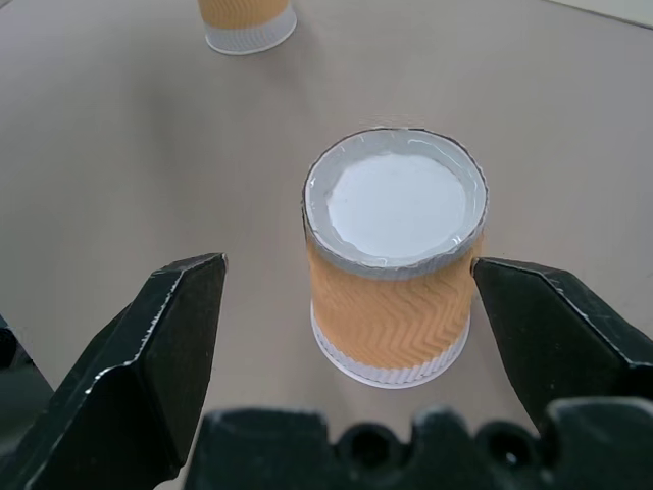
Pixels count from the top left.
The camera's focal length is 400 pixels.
Comparing pixel (410, 245) with pixel (582, 325), the object at greater depth is pixel (410, 245).
Pixel (314, 221) lies at roughly 114 mm from the camera.
Between pixel (547, 270) and pixel (387, 176), the object deeper in the scene is pixel (387, 176).
The picture puts pixel (404, 197) at a depth of 117 mm.
Judging by eye, pixel (391, 387) is 175 mm from the camera.
The actual distance between pixel (387, 176) and pixel (314, 221) is close to 27 mm.
